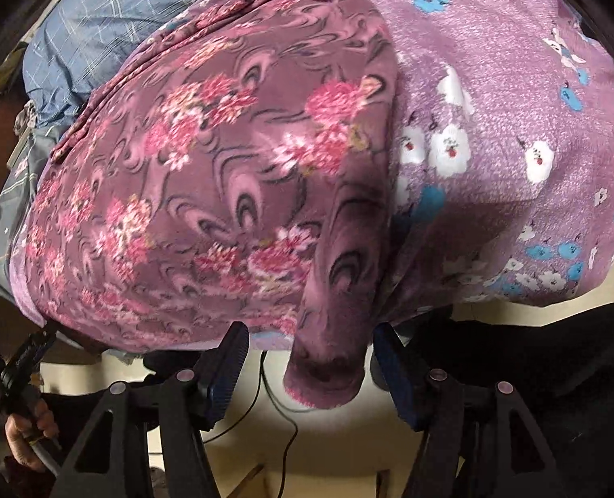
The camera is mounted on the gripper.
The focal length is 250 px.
Estimate, in the real 3D scene, the distance from the point at 419,71 to the point at 196,94.
Close to 10.5 centimetres.
What's the z-distance of the point at 196,94 from the camera?
Roughly 10.0 centimetres from the viewpoint.
distance from camera to the point at 189,98?
Approximately 10.1 centimetres.
i need the depth for the point at 419,71
I'd estimate 6.9 centimetres.
In this photo, does the point at 276,432 lie less than 20 centimetres from the point the shot was taken from?
No.
